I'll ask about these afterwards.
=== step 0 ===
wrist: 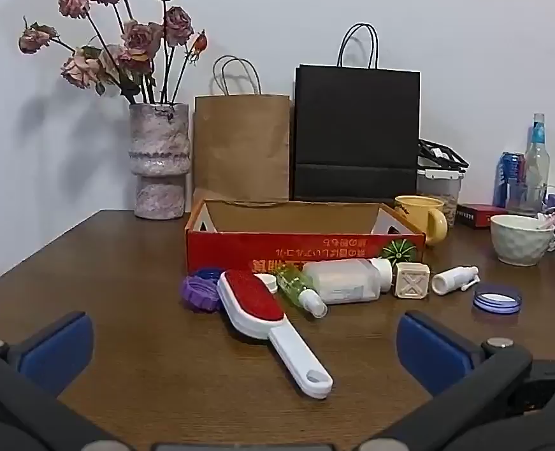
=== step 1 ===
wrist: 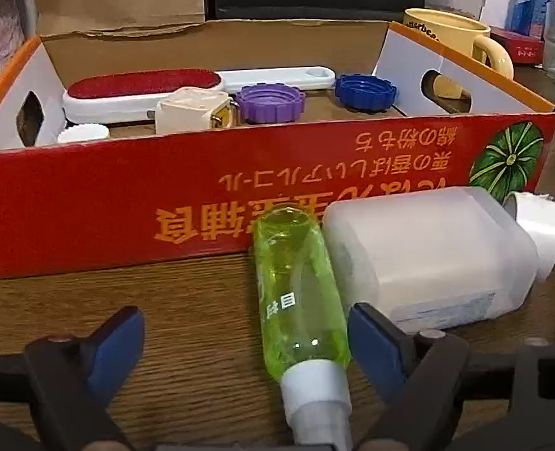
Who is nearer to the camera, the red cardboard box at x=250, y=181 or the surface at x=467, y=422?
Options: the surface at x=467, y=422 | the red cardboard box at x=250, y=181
the surface at x=467, y=422
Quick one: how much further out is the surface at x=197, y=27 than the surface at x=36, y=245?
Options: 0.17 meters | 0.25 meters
0.17 meters
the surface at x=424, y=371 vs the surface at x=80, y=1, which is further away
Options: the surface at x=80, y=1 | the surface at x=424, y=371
the surface at x=80, y=1
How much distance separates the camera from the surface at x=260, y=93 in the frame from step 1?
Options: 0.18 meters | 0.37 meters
0.37 meters
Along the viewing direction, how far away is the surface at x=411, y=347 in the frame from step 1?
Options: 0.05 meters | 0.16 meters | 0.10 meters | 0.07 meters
0.10 meters
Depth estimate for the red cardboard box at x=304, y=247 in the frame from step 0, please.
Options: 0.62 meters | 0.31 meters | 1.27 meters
0.62 meters
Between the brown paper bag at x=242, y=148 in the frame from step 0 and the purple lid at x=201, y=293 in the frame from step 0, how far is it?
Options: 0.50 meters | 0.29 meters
0.50 meters
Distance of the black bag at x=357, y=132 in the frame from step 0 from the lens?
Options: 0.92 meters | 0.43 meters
0.92 meters
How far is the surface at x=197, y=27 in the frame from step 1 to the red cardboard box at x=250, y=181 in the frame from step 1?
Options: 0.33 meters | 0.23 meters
0.23 meters
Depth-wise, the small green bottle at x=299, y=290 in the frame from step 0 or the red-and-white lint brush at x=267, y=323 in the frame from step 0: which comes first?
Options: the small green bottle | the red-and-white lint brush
the red-and-white lint brush
